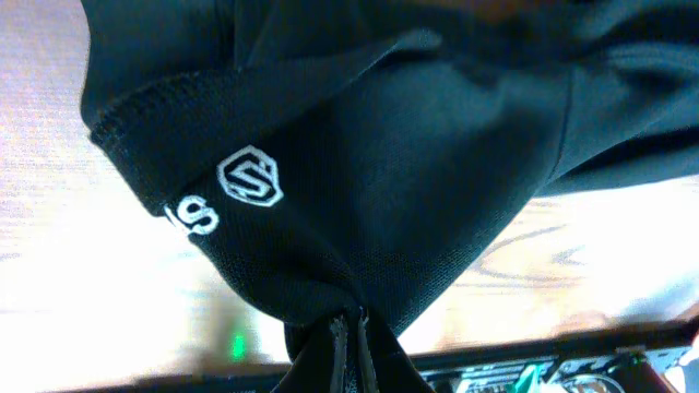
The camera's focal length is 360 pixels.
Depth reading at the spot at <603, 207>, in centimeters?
Approximately 32 cm

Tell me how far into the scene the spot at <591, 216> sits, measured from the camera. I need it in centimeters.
Approximately 33 cm

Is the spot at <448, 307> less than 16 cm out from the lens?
Nope

